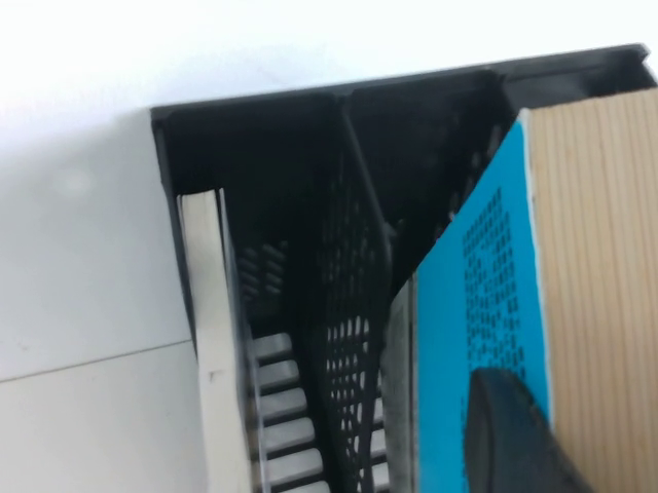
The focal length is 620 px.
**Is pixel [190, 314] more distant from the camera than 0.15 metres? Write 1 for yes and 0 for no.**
1

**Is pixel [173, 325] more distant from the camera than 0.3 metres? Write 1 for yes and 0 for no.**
1

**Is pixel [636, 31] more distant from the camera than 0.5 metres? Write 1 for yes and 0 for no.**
0

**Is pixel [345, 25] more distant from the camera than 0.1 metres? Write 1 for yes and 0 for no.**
1

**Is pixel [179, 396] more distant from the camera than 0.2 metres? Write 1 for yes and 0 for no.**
1

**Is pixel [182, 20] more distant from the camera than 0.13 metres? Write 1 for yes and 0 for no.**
1

